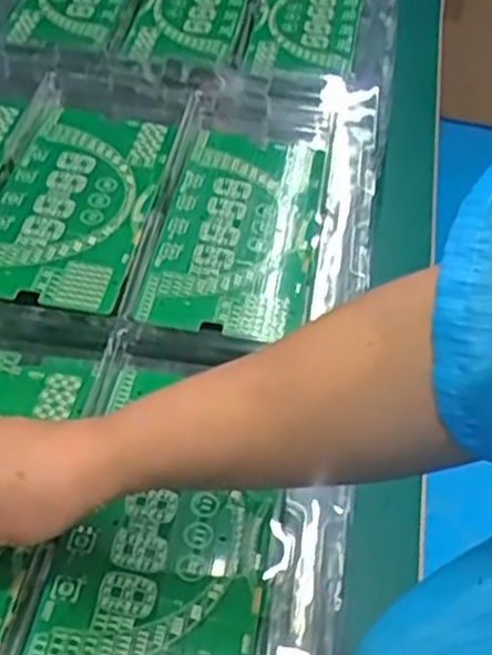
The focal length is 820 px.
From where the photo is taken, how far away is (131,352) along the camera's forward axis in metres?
0.555

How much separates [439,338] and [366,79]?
1.928 ft

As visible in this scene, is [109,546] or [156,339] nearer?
[109,546]

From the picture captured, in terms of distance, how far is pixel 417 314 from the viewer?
0.336 m

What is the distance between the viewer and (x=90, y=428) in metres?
0.379

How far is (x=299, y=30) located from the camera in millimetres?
884

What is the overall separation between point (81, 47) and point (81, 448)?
1.918 ft

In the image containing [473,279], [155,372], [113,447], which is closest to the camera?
[473,279]

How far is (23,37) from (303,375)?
65.9 cm

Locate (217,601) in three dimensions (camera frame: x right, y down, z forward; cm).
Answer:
(-1.6, 14.9, 43.3)

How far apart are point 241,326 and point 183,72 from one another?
320mm

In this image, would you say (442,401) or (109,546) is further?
(109,546)

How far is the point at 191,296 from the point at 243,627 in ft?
0.798

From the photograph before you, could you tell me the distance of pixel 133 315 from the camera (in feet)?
1.839

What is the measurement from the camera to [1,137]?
697mm

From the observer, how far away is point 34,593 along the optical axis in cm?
43.0

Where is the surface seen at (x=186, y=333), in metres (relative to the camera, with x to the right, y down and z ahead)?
(-0.040, 0.005, 0.558)

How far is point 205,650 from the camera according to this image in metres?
0.411

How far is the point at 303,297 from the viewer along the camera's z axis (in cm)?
60.1

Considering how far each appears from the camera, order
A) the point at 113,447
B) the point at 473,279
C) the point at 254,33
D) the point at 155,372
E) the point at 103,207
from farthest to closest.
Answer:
the point at 254,33 > the point at 103,207 > the point at 155,372 > the point at 113,447 > the point at 473,279

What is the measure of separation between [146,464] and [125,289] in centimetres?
22.6

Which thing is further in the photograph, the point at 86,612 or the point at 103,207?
the point at 103,207

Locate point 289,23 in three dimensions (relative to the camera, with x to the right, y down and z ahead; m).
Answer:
(0.047, -0.314, 0.892)
